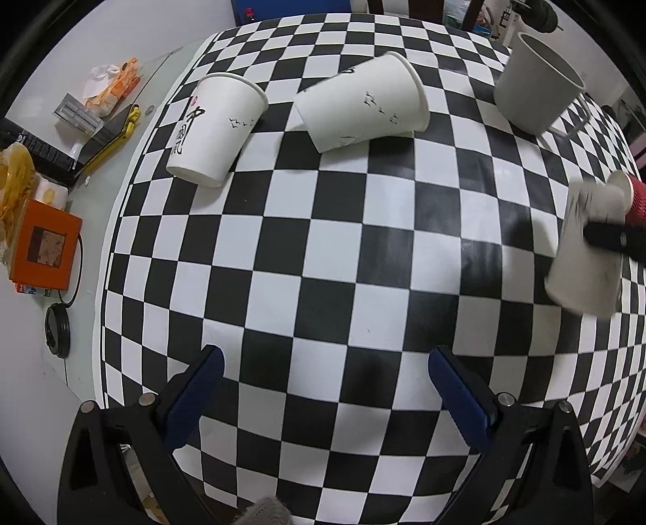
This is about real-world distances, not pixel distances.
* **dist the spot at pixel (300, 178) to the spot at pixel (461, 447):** 11 inches
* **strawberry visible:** no
